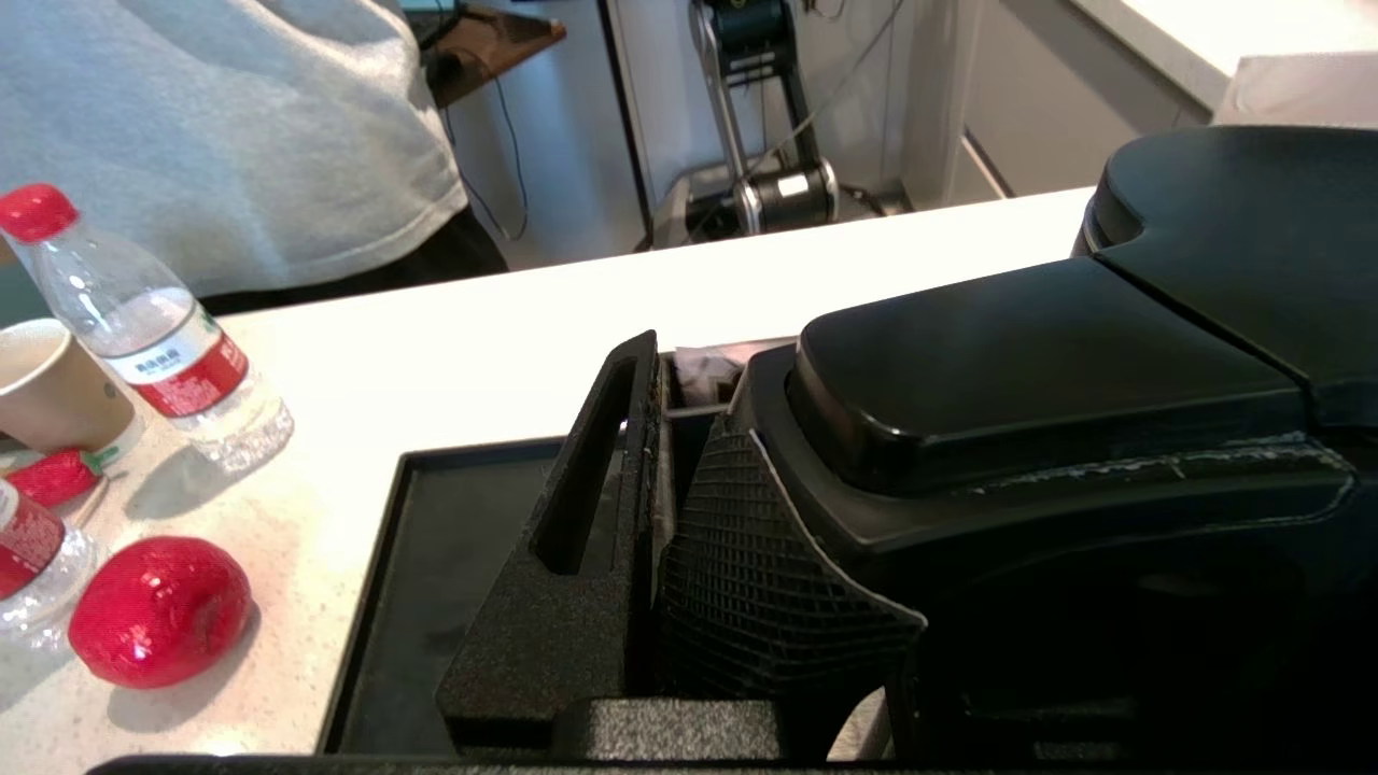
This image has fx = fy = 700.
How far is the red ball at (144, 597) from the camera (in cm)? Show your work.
Real size ≈ 7.8 cm
Edges: (107, 560), (212, 665)
Size in the image = √((212 − 107)² + (665 − 560)²) = 148 px
Depth = focal length × real size / size in the image = 700 × 7.8 / 148 = 36.9 cm
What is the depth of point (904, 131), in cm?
171.2
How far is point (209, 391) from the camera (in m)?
0.458
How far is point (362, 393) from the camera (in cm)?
55.0
